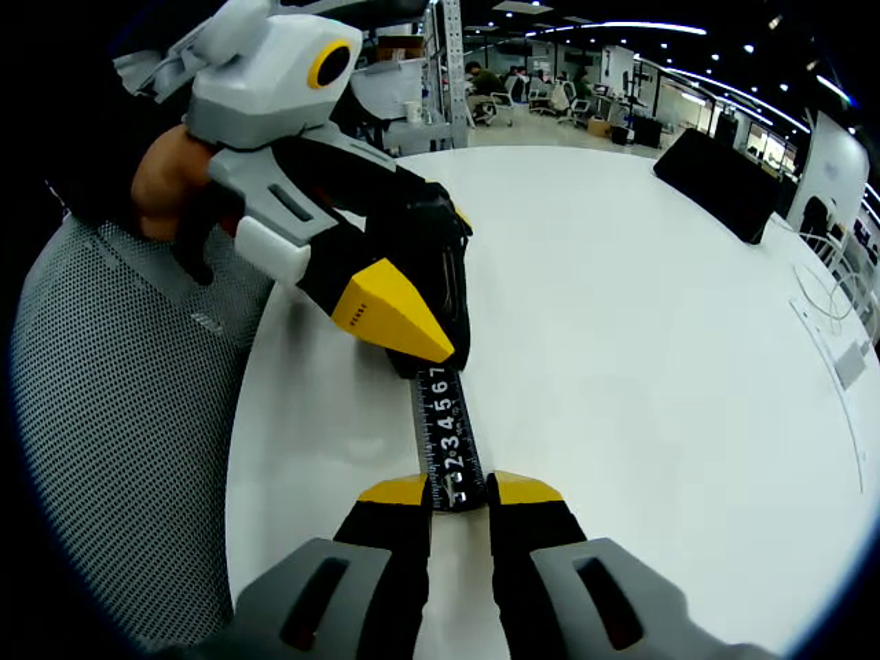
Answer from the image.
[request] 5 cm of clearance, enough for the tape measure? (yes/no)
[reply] Yes
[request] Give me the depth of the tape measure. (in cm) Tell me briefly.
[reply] 12.2 cm, roughly.
